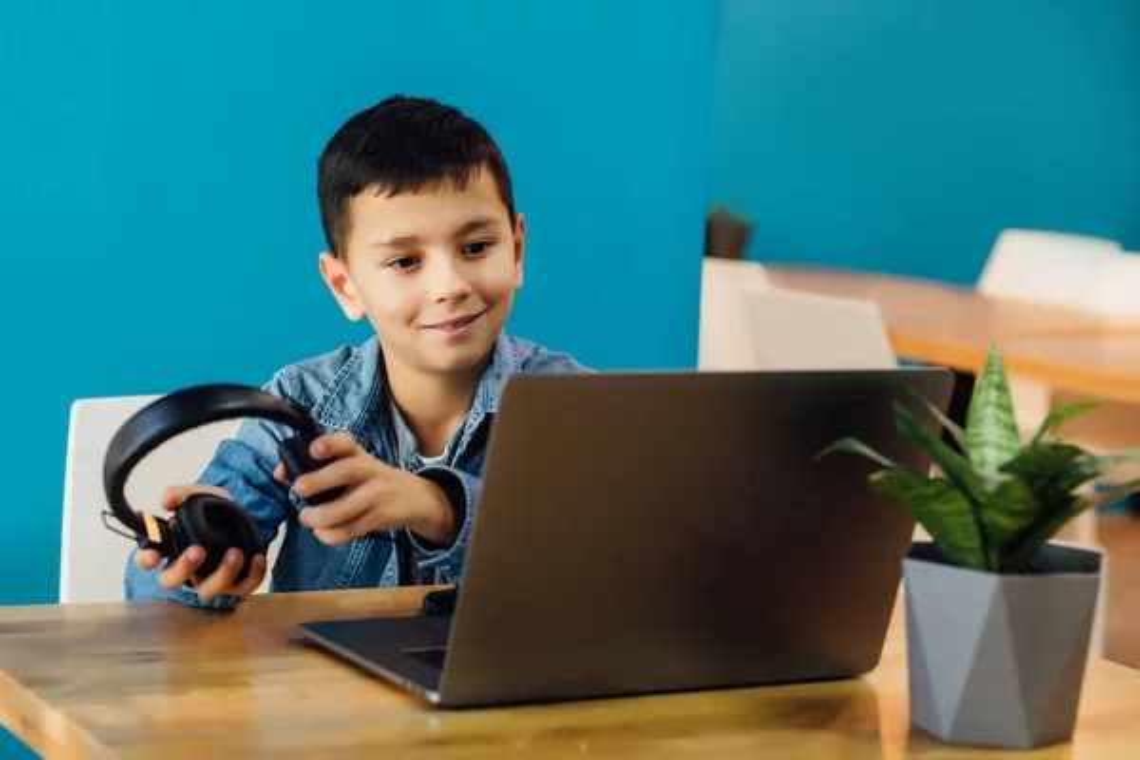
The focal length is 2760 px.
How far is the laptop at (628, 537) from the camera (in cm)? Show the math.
Opposite edges: (303, 627), (891, 619)
Actual size ~ 28.6 cm
Apparent size = sqrt((891 - 303)**2 + (627 - 619)**2) = 588 px
Depth = focal length * actual size / apparent size = 2760 * 28.6 / 588 = 134.2 cm
